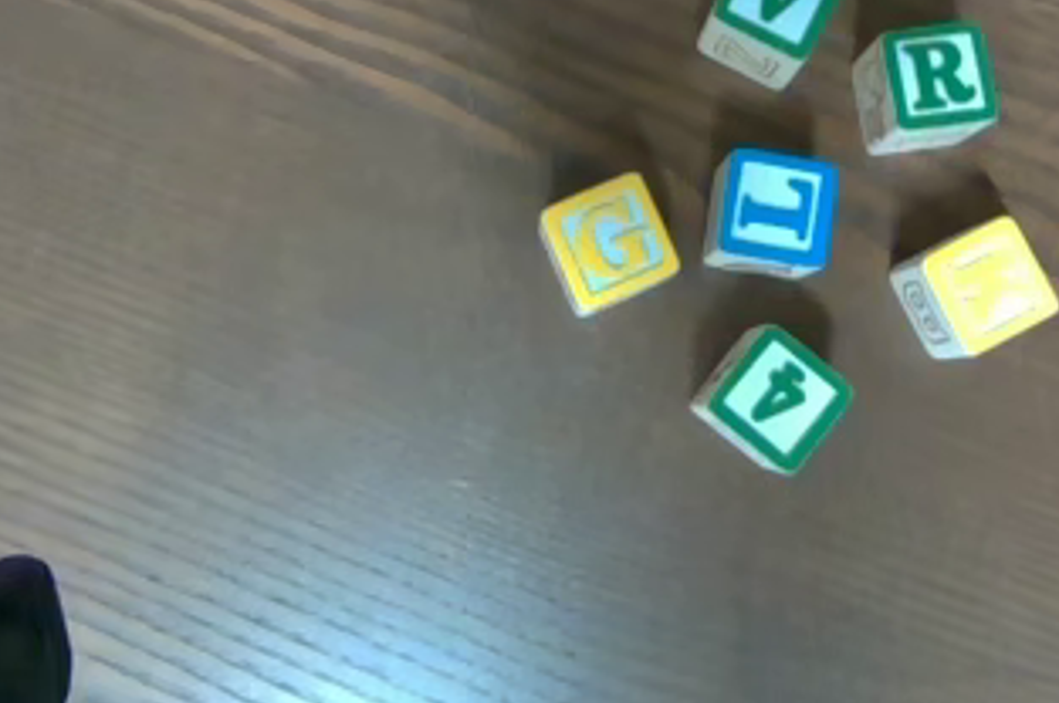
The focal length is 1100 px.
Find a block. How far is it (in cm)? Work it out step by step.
Position in the image: (600, 231)
Edge pixels: (586, 190), (630, 296)
Size in pixels = sqrt((630 - 586)**2 + (296 - 190)**2) = 115 px
Physical size ~ 3.1 cm
Distance = focal length * physical size / size in pixels = 1100 * 3.1 / 115 = 29.7 cm
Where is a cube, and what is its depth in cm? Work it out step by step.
Position in the image: (773, 400)
Edge pixels: (726, 361), (823, 439)
Size in pixels = sqrt((823 - 726)**2 + (439 - 361)**2) = 124 px
Physical size ~ 3.3 cm
Distance = focal length * physical size / size in pixels = 1100 * 3.3 / 124 = 29.3 cm
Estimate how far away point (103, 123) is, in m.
0.33
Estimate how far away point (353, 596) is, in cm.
31.1
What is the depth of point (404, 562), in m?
0.31
